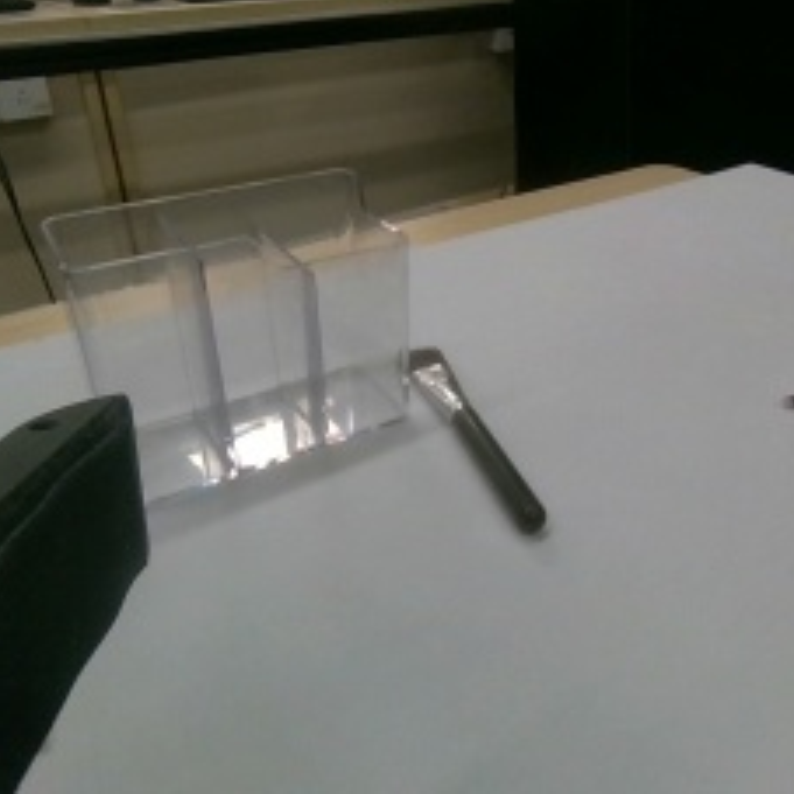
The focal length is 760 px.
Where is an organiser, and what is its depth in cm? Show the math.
Location: (232, 281)
Edges: (89, 364), (406, 266)
Size in pixels = √((406 − 89)² + (364 − 266)²) = 332 px
Actual size ≈ 12.3 cm
Depth = focal length × actual size / size in pixels = 760 × 12.3 / 332 = 28.2 cm
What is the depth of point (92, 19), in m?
1.275
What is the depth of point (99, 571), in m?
0.080
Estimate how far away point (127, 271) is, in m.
0.250
